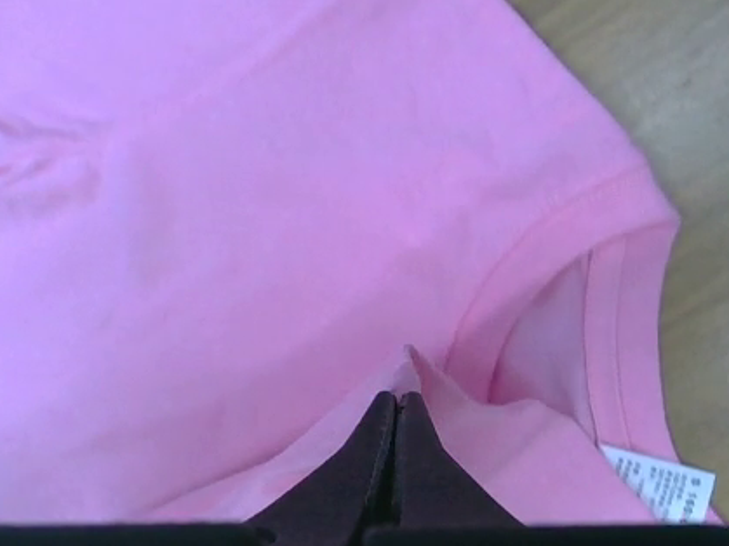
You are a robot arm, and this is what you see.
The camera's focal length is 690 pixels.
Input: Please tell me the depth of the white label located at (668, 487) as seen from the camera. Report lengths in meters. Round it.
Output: 0.22 meters
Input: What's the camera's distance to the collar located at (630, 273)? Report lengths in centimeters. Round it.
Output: 22 centimeters
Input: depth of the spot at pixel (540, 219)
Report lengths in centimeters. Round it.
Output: 23 centimeters
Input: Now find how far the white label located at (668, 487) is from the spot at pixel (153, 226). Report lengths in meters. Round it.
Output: 0.22 meters
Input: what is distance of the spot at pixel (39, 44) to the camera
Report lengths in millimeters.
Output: 289 millimeters
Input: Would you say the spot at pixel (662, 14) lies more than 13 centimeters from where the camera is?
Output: yes
